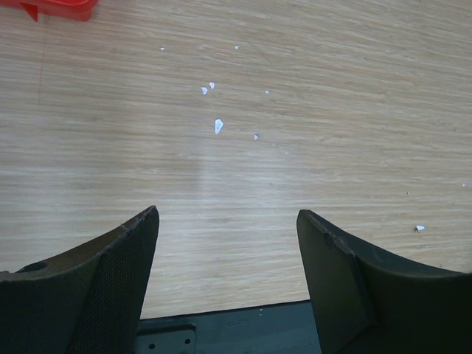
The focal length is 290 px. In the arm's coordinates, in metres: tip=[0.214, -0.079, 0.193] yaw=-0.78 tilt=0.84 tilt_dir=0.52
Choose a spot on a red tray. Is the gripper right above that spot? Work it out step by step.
Red tray: pixel (77, 10)
Spot straight below the gripper: (184, 182)
Error right in the picture ≈ -0.088 m
Error up in the picture ≈ 0.137 m
Picture right, in the arm's axes = (cos(yaw), sin(yaw)) = (cos(-0.78), sin(-0.78)) = (0.711, -0.703)
Picture up, in the arm's axes = (-sin(yaw), cos(yaw)) = (0.703, 0.711)
Move = error right × picture right + error up × picture up = -0.088 × (0.711, -0.703) + 0.137 × (0.703, 0.711) = (0.034, 0.159) m
Goal = tip + move = (0.214, -0.079) + (0.034, 0.159) = (0.248, 0.080) m
Length of the move = √(0.034² + 0.159²) = 0.163 m
Lined up (within 0.02 m)? 0.163 ≥ 0.02, so no
